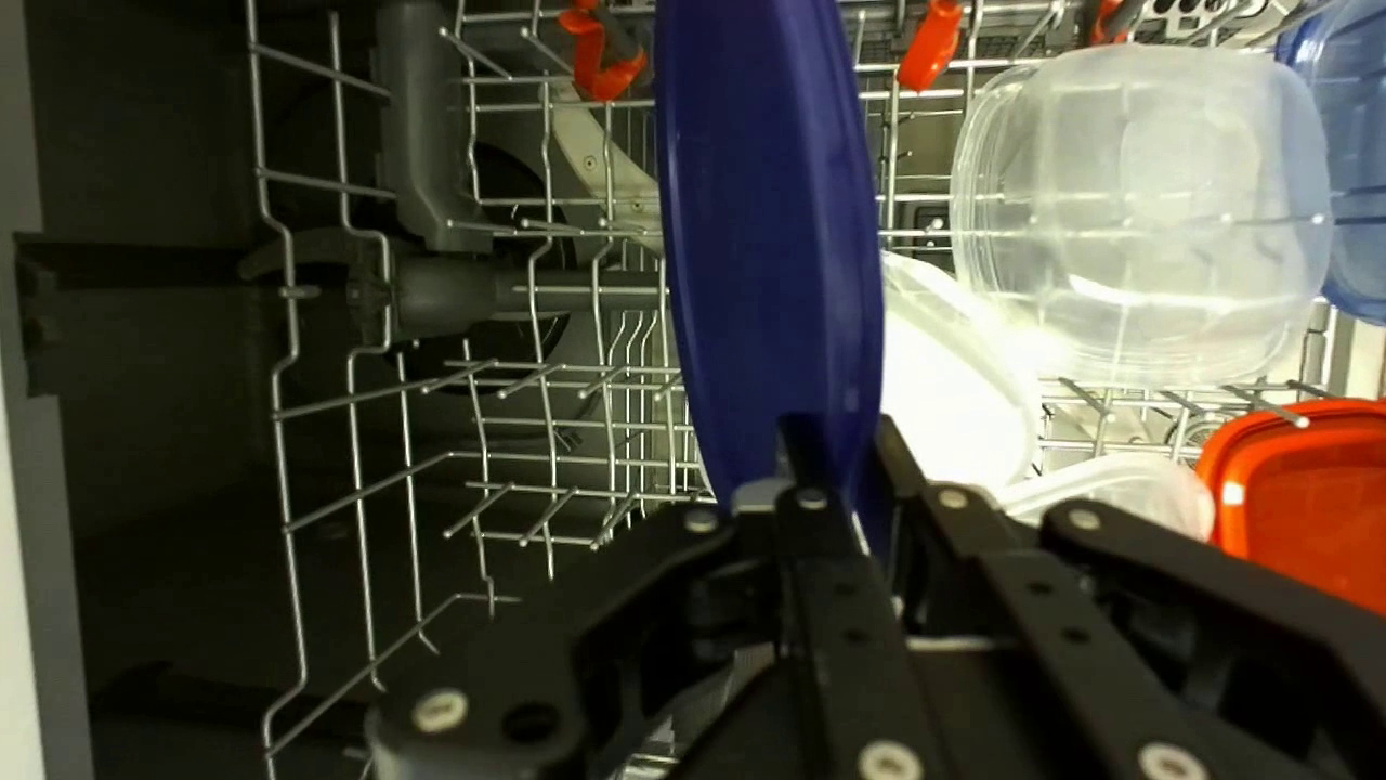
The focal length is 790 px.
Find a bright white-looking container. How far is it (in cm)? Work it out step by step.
Position in the image: (1142, 220)
Edge pixels: (1141, 46), (1141, 386)
Apparent size = 386 - 46 = 340 px
Actual size ~ 16.0 cm
Depth = focal length * actual size / apparent size = 790 * 16.0 / 340 = 37.2 cm
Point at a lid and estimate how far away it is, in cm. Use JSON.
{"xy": [772, 274], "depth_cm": 16.7}
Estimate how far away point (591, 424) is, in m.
0.505
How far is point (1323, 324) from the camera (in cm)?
38.6
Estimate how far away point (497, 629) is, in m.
0.096
